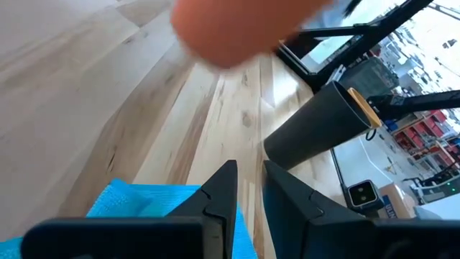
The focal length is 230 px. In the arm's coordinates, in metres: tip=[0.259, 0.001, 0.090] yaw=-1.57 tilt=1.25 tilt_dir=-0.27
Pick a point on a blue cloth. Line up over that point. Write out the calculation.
Blue cloth: pixel (125, 200)
Spot straight below the gripper: (148, 244)
Offset right in the image ~ -0.031 m
Offset up in the image ~ 0.016 m
Image right, in the arm's axes = (cos(yaw), sin(yaw)) = (cos(-1.57), sin(-1.57)) = (0.001, -1.000)
Image up, in the arm's axes = (-sin(yaw), cos(yaw)) = (1.000, 0.001)
Move = offset right * image right + offset up * image up = -0.031 * (0.001, -1.000) + 0.016 * (1.000, 0.001) = (0.016, 0.031) m
Goal = tip + move = (0.259, 0.001) + (0.016, 0.031) = (0.275, 0.032) m
Length of the move = sqrt(0.016**2 + 0.031**2) = 0.035 m
Lined up before moving (within 0.02 m)? 0.035 >= 0.02, so no
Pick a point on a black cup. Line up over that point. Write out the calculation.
Black cup: pixel (329, 121)
Spot straight below the gripper: (148, 244)
Offset right in the image ~ 0.149 m
Offset up in the image ~ 0.150 m
Image right, in the arm's axes = (cos(yaw), sin(yaw)) = (cos(-1.57), sin(-1.57)) = (0.001, -1.000)
Image up, in the arm's axes = (-sin(yaw), cos(yaw)) = (1.000, 0.001)
Move = offset right * image right + offset up * image up = 0.149 * (0.001, -1.000) + 0.150 * (1.000, 0.001) = (0.150, -0.149) m
Goal = tip + move = (0.259, 0.001) + (0.150, -0.149) = (0.409, -0.148) m
Length of the move = sqrt(0.150**2 + (-0.149)**2) = 0.211 m
Lined up before moving (within 0.02 m)? 0.211 >= 0.02, so no
